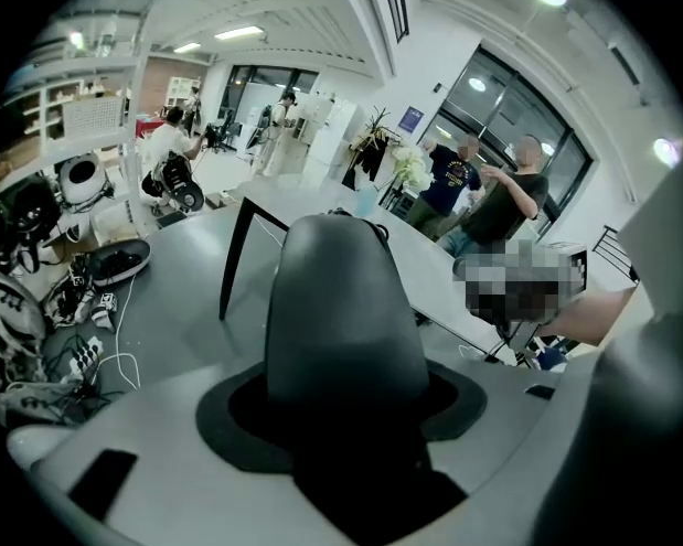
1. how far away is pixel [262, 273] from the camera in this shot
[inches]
44.5 in
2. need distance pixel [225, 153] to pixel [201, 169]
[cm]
136.3 cm
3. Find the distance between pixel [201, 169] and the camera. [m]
2.051 m
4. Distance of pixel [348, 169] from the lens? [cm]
282.4 cm
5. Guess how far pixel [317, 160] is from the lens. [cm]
259.3 cm
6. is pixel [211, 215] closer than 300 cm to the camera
Yes
